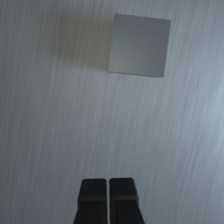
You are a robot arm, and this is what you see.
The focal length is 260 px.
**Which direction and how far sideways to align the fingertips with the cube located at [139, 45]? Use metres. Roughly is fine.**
right by 0.02 m

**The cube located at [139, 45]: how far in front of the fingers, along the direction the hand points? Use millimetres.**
50 mm

